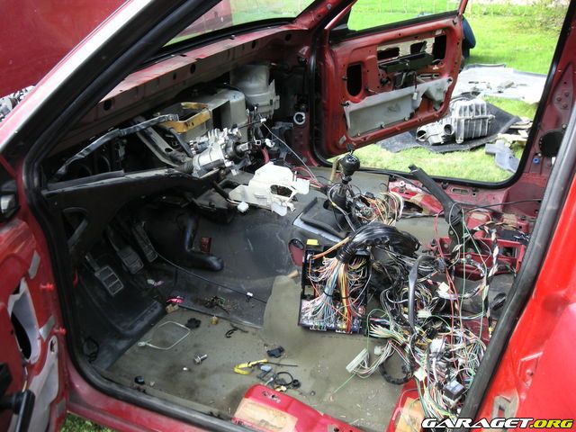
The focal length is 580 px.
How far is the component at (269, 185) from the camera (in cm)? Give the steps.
Endpoints: (229, 192), (309, 191)
Actual size ~ 22.8 cm
Apparent size = sqrt((309 - 229)**2 + (192 - 191)**2) = 80 px
Depth = focal length * actual size / apparent size = 580 * 22.8 / 80 = 165.3 cm
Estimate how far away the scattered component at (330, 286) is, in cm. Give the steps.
Endpoints: (312, 239), (312, 330)
Actual size ~ 24.2 cm
Apparent size = 330 - 239 = 91 px
Depth = focal length * actual size / apparent size = 580 * 24.2 / 91 = 154.2 cm
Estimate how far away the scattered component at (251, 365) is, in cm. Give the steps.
Endpoints: (233, 369), (268, 361)
Actual size ~ 8.7 cm
Apparent size = sqrt((268 - 233)**2 + (369 - 361)**2) = 36 px
Depth = focal length * actual size / apparent size = 580 * 8.7 / 36 = 140.2 cm
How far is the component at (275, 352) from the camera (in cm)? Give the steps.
Endpoints: (267, 355), (284, 349)
Actual size ~ 4.6 cm
Apparent size = sqrt((284 - 267)**2 + (355 - 349)**2) = 18 px
Depth = focal length * actual size / apparent size = 580 * 4.6 / 18 = 148.2 cm
